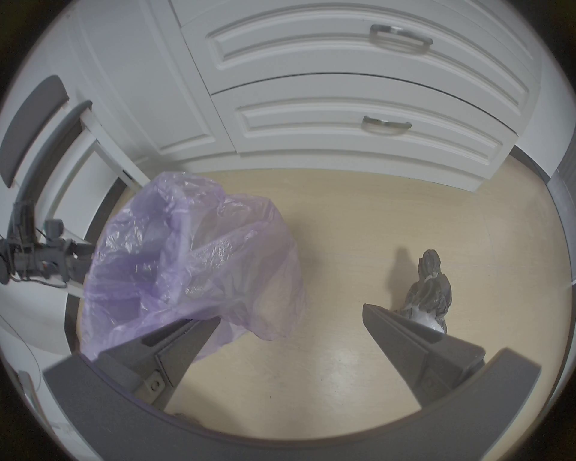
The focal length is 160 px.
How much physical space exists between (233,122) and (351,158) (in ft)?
1.08

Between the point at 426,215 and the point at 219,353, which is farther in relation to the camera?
the point at 426,215

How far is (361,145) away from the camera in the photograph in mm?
334

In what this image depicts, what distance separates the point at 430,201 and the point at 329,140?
333mm

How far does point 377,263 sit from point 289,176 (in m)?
0.34

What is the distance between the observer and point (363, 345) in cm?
23.3

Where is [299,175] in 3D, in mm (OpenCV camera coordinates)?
(34, -165, 455)

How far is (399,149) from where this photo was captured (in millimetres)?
309

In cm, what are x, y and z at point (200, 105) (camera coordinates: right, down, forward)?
(-22.7, -32.1, 29.8)

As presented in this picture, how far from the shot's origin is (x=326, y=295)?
293 millimetres

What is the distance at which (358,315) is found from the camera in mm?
262

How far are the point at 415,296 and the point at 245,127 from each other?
521mm

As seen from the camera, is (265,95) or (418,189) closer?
(265,95)

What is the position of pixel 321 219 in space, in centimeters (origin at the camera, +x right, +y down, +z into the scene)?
(8.2, -2.6, 37.4)

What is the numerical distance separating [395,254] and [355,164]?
265mm

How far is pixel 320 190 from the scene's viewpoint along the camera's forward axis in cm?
41.6

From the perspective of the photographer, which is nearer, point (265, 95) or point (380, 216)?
point (265, 95)

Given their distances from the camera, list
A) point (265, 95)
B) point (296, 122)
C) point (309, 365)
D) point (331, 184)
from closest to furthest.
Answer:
point (309, 365)
point (265, 95)
point (296, 122)
point (331, 184)

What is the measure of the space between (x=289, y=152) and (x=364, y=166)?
21.9 cm

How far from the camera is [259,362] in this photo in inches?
9.77

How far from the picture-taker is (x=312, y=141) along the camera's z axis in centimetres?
35.9

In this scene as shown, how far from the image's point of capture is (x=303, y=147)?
380mm

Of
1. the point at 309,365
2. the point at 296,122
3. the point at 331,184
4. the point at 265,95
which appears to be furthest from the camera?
the point at 331,184
